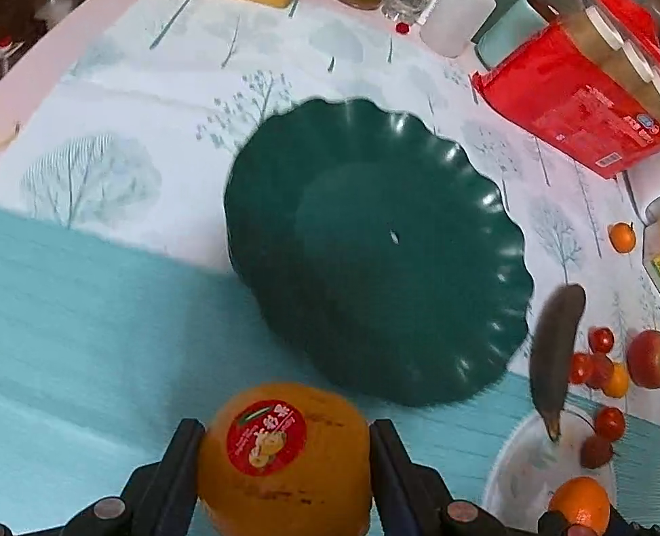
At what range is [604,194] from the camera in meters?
0.518

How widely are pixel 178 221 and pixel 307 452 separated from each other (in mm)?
199

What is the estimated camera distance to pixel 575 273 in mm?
395

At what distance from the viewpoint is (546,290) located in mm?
361

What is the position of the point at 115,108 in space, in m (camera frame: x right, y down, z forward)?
(-0.159, -0.128, 0.275)

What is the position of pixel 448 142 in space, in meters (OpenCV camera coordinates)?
(0.105, -0.112, 0.348)

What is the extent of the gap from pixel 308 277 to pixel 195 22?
0.295m

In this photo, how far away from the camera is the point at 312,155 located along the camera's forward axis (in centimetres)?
30.1

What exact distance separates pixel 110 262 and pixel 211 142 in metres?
0.118

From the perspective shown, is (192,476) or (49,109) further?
(49,109)

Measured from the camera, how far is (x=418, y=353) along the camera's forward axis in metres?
0.266

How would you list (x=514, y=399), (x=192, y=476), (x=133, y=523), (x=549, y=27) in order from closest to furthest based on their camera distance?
1. (x=133, y=523)
2. (x=192, y=476)
3. (x=514, y=399)
4. (x=549, y=27)

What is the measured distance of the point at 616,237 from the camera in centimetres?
45.3

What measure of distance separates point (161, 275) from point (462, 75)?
0.450m

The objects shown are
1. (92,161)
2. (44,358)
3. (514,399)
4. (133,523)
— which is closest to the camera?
(133,523)

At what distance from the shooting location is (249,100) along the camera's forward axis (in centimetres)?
32.2

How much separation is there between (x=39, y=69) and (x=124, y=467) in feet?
1.079

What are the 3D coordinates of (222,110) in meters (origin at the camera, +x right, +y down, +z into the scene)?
(-0.081, -0.127, 0.307)

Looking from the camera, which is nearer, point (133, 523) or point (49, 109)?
point (133, 523)

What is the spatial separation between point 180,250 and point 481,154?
0.321 meters

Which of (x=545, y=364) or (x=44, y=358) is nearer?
(x=44, y=358)

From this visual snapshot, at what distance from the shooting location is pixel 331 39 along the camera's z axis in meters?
0.409

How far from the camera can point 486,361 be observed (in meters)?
0.271
